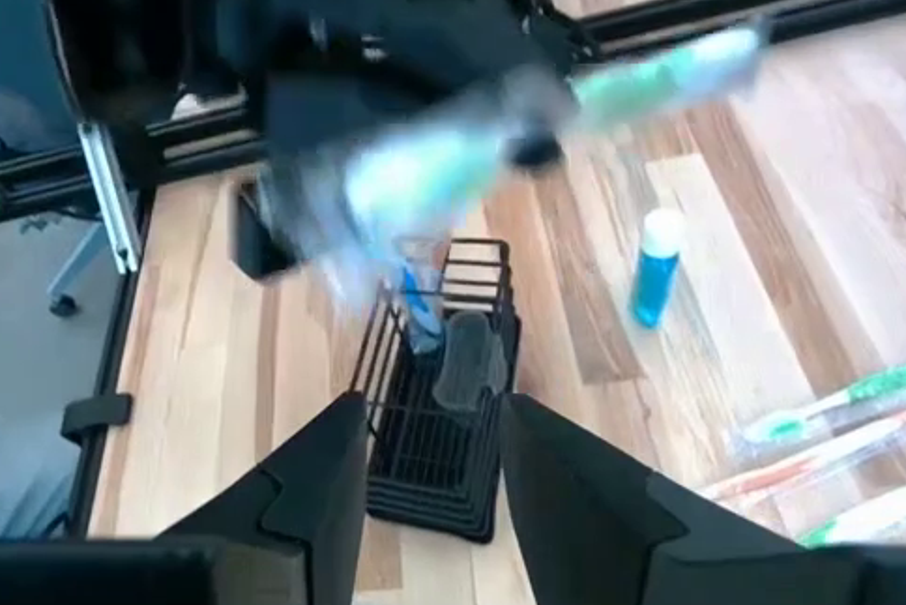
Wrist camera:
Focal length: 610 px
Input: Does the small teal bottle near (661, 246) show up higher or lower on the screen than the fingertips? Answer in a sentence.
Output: In the picture, the small teal bottle near (661, 246) appears higher than the fingertips.
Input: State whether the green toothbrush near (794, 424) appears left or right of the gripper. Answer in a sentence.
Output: I'm going with right.
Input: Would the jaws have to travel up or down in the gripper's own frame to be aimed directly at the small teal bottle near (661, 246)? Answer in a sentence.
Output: It's down in the gripper's frame.
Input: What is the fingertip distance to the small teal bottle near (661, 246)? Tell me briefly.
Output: Close to 29.5 cm.
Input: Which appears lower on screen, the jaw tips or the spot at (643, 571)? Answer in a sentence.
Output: In the 2D image, the spot at (643, 571) appears lower than the jaw tips.
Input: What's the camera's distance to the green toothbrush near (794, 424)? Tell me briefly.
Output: 35.7 cm.
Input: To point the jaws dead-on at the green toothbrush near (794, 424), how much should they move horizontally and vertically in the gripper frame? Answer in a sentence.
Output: Go 23.7 cm right and 13.1 cm down.
